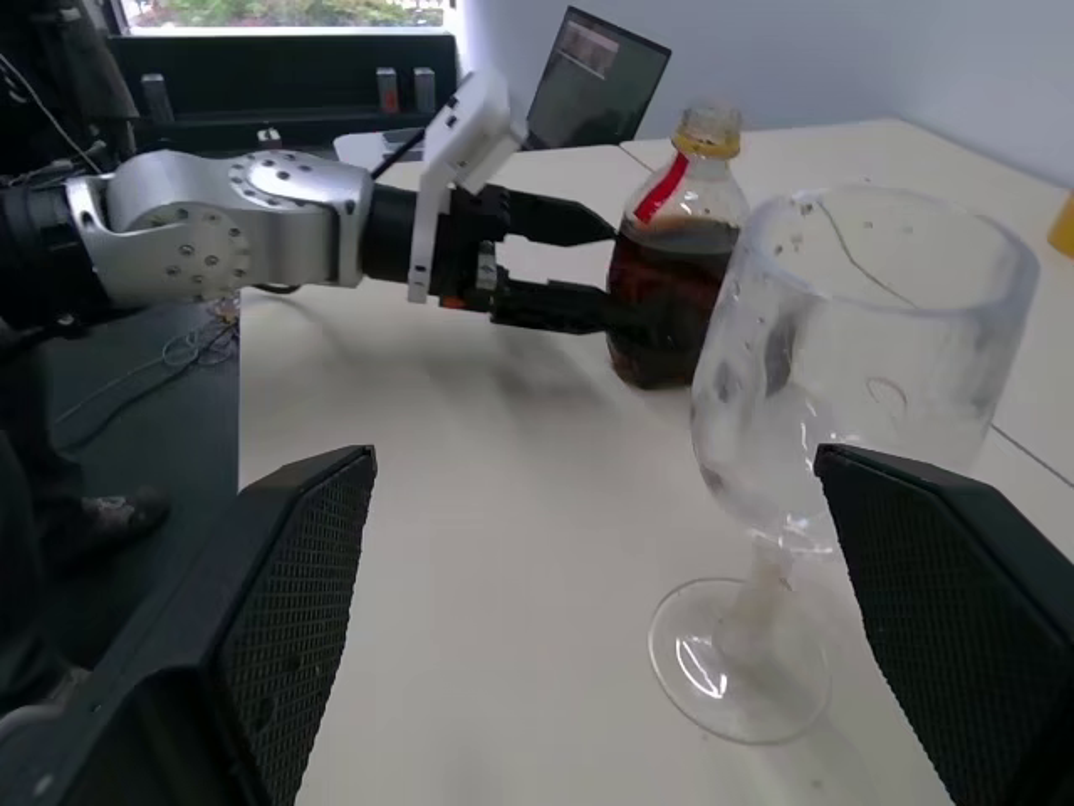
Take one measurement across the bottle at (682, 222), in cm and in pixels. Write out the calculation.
Real span ≈ 14.7 cm
Edges: (629, 382), (721, 108)
Span in pixels = √((721 - 629)² + (382 - 108)²) = 289 px
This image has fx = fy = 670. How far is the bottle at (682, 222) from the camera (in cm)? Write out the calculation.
Distance from the camera = focal length × real span / span in pixels = 670 × 14.7 / 289 = 34.1 cm
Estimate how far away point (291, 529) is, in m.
0.071
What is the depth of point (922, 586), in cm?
7.7
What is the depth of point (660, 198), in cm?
32.3
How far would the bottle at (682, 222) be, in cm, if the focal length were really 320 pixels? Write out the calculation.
Distance from the camera = focal length × real span / span in pixels = 320 × 14.7 / 289 = 16.3 cm
